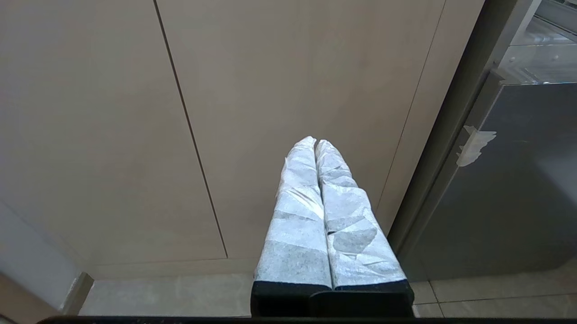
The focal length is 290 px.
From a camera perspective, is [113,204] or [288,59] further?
[113,204]

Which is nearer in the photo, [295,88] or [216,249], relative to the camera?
[295,88]

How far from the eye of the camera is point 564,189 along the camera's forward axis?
2.264 feet

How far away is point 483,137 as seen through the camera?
556mm

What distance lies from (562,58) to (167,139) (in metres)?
0.767

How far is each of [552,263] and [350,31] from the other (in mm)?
1104

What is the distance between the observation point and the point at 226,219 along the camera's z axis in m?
0.822

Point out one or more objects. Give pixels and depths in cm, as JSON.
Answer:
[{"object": "cupboard door", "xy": [270, 90], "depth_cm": 54.9}]

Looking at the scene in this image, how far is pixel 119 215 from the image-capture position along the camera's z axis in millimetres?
771

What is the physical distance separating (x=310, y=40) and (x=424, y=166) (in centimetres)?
43.6

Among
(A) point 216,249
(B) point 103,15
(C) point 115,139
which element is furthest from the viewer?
(A) point 216,249

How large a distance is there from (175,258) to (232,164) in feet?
1.544

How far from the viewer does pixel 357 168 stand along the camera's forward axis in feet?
2.338

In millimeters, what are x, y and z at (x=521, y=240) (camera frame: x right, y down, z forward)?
(686, 221, 853)

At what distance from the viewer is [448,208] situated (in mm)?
712

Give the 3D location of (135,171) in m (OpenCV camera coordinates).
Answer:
(-0.347, 0.013, 0.663)

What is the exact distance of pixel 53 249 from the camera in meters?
0.856

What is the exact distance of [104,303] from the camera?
966 millimetres
